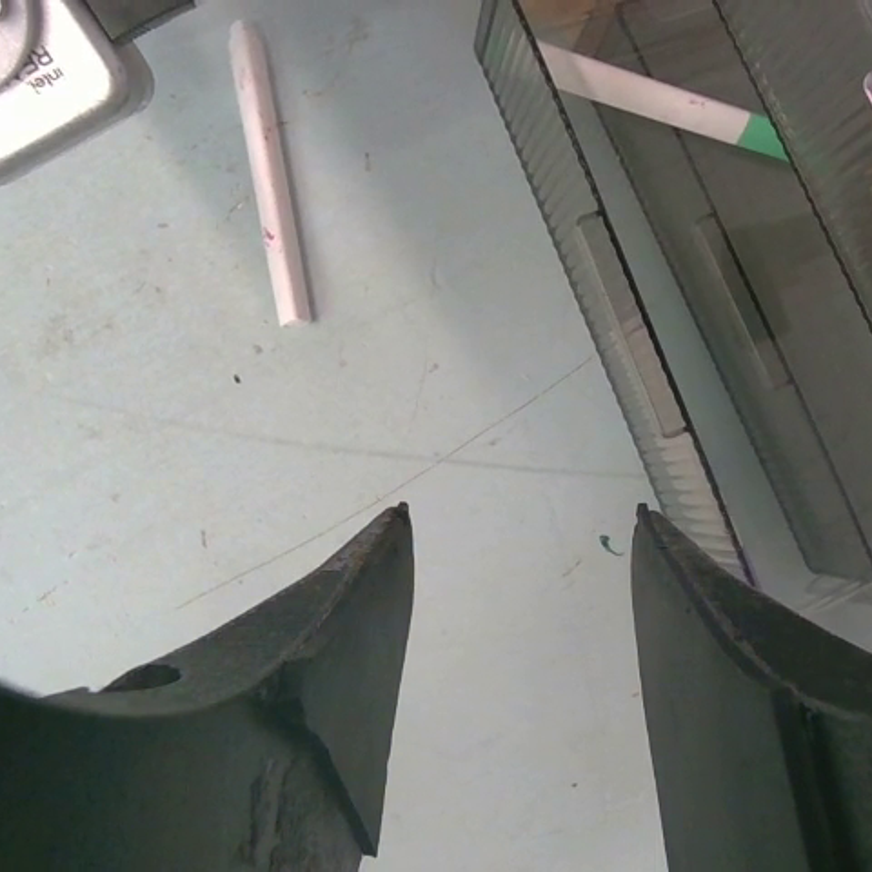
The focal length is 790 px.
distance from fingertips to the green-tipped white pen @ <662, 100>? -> About 19.0 cm from the green-tipped white pen @ <662, 100>.
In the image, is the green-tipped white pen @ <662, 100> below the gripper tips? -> No.
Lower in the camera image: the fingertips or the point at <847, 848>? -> In the camera image, the point at <847, 848> appears lower than the fingertips.
